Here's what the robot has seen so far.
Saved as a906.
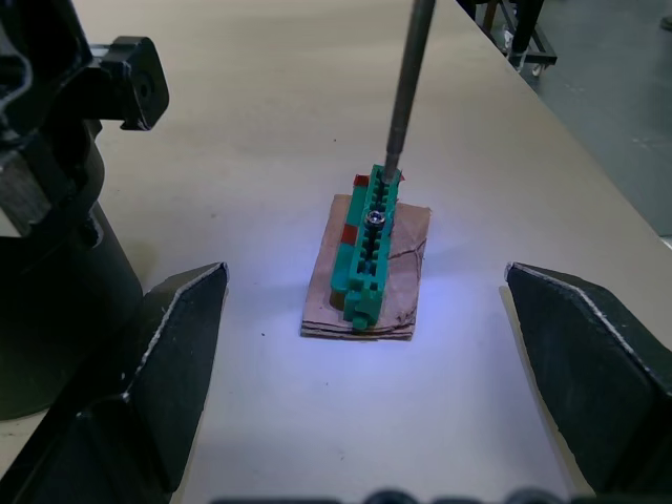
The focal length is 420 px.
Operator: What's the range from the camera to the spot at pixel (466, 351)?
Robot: 9.7 centimeters
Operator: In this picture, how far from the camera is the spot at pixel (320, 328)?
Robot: 9.6 centimeters
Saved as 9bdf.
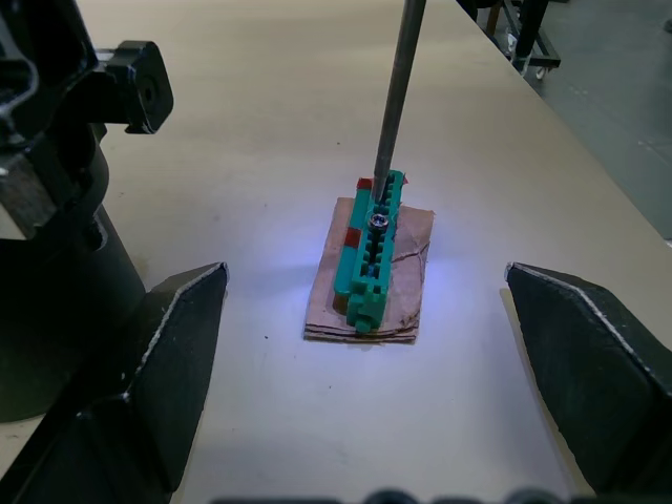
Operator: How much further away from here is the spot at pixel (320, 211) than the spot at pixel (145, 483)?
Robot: 6.7 centimeters
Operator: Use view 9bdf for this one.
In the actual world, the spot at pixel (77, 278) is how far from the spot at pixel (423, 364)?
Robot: 7.2 centimeters
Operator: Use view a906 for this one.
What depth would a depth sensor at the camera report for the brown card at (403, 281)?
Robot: 10.5 centimeters
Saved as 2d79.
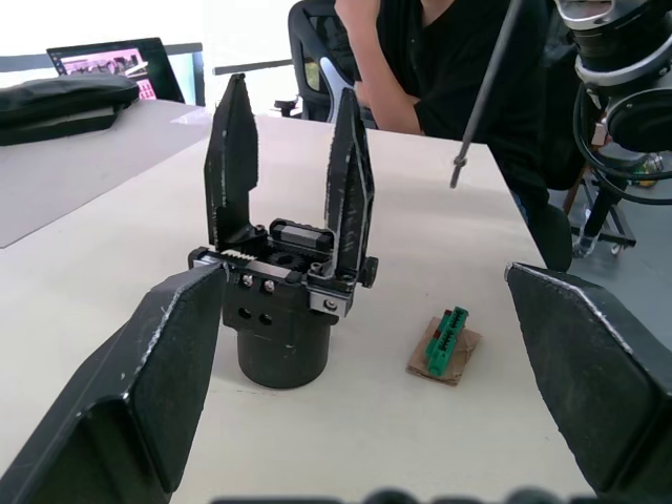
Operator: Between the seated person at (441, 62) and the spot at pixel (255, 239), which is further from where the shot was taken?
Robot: the seated person at (441, 62)
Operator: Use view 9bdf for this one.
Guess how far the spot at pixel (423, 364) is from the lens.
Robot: 9.5 centimeters
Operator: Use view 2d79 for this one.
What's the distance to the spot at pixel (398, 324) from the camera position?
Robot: 24.8 centimeters
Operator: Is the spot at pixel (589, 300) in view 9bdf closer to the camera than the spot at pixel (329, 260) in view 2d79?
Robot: yes
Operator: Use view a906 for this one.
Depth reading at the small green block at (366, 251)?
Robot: 9.3 centimeters
